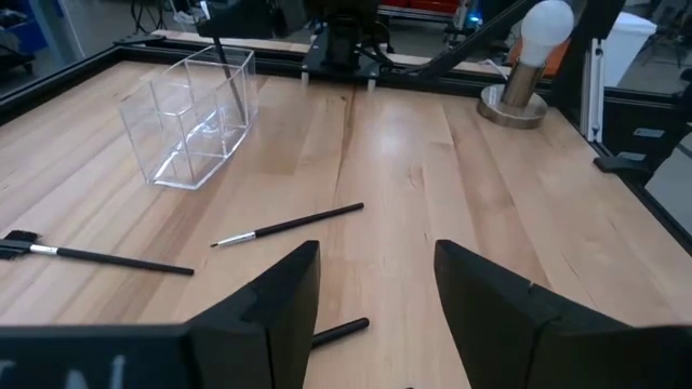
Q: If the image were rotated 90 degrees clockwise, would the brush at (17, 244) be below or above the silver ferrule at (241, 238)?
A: Above.
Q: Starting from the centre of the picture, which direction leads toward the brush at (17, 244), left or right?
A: Left.
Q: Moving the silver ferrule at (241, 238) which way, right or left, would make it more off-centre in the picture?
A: Left.
